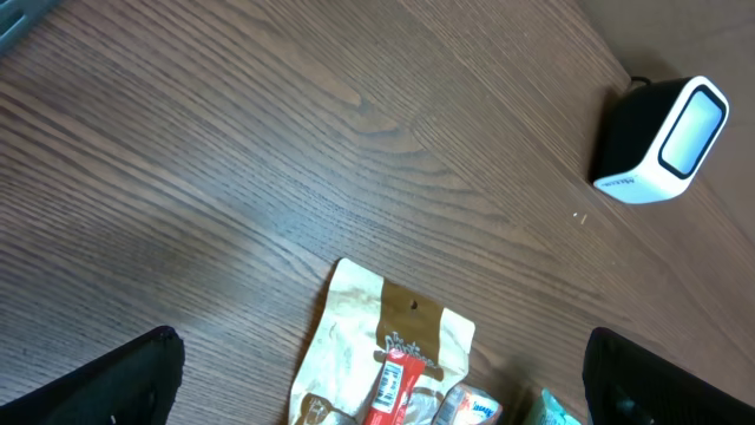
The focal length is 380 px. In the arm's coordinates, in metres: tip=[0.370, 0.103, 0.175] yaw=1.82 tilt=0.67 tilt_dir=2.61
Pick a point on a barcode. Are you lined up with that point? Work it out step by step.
Barcode: at (386, 396)
Going straight down, the gripper lands at: (244, 261)
Error right in the image ≈ 0.090 m
Error up in the image ≈ -0.096 m
Image right, in the arm's axes = (cos(yaw), sin(yaw)) = (cos(1.82), sin(1.82)) = (-0.247, 0.969)
Image up, in the arm's axes = (-sin(yaw), cos(yaw)) = (-0.969, -0.247)
Move = error right * image right + error up * image up = 0.090 * (-0.247, 0.969) + (-0.096) * (-0.969, -0.247) = (0.071, 0.111) m
Goal = tip + move = (0.370, 0.103) + (0.071, 0.111) = (0.441, 0.214) m
Length of the move = sqrt(0.071^2 + 0.111^2) = 0.132 m
Lined up (within 0.02 m)? 0.132 >= 0.02, so no
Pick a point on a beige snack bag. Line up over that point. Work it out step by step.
Beige snack bag: at (381, 318)
Going straight down, the gripper lands at: (244, 261)
Error right in the image ≈ 0.097 m
Error up in the image ≈ -0.046 m
Image right, in the arm's axes = (cos(yaw), sin(yaw)) = (cos(1.82), sin(1.82)) = (-0.247, 0.969)
Image up, in the arm's axes = (-sin(yaw), cos(yaw)) = (-0.969, -0.247)
Move = error right * image right + error up * image up = 0.097 * (-0.247, 0.969) + (-0.046) * (-0.969, -0.247) = (0.021, 0.105) m
Goal = tip + move = (0.370, 0.103) + (0.021, 0.105) = (0.391, 0.208) m
Length of the move = sqrt(0.021^2 + 0.105^2) = 0.107 m
Already lined up (within 0.02 m)? 0.107 >= 0.02, so no
